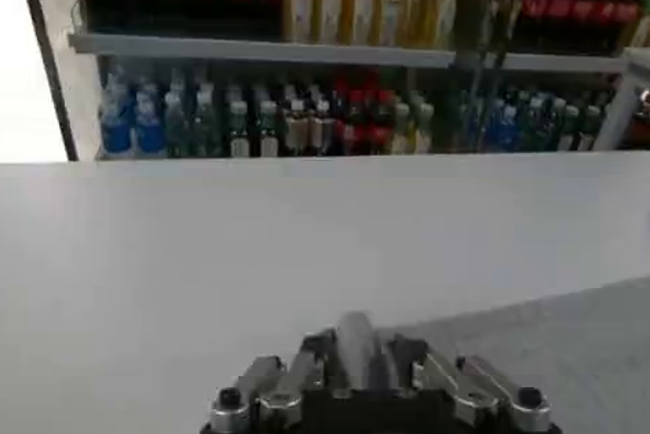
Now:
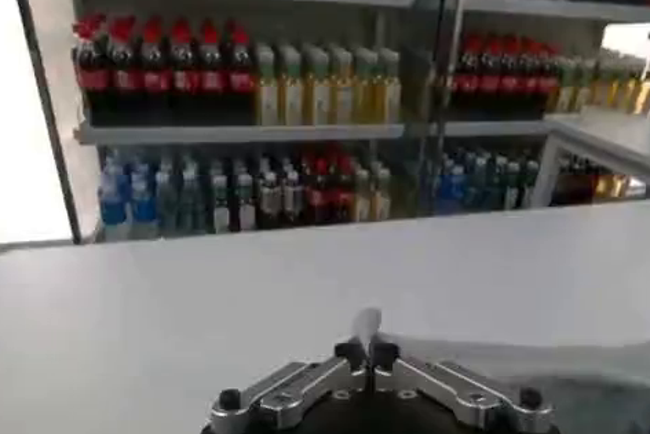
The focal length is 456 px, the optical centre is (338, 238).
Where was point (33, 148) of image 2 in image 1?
[26, 62]
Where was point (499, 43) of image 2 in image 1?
out of view
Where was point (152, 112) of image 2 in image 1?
[161, 17]
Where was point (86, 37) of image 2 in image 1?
out of view
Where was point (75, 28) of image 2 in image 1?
out of view
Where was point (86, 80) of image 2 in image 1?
out of view
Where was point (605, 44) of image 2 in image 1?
out of view
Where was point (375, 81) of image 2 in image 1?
out of view
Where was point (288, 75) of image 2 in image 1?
out of view
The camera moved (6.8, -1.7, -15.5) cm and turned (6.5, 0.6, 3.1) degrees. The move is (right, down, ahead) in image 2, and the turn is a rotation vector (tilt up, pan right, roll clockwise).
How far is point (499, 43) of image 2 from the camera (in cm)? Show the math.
In image 1: out of view, so can't triangulate
Depth ≈ 144.4 cm
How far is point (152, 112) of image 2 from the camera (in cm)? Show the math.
In image 1: (161, 17)
Lens distortion: small
With the camera's turn undone = (161, 17) rotated by (-6.5, -0.6, -3.1) degrees = (154, 86)
Shift in y = 86 - 112 = -26 px
Pixels from centre = 86 - 238 = -152 px
Depth = (focal length · move down - pixels from centre · move ahead) / shift = (456 · (-1.7) - (-152) · (-15.5)) / (-26) = (-775.2 - 2356) / (-26) = -3131.2 / (-26) = 120.4 cm
